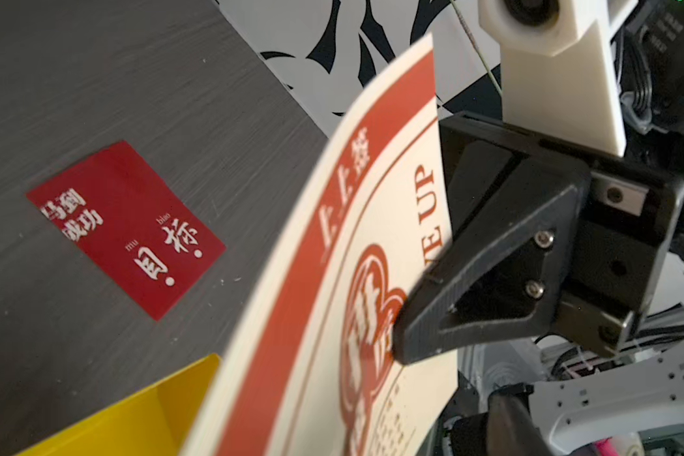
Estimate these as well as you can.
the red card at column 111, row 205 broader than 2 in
yes

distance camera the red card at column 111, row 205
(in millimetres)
398 mm

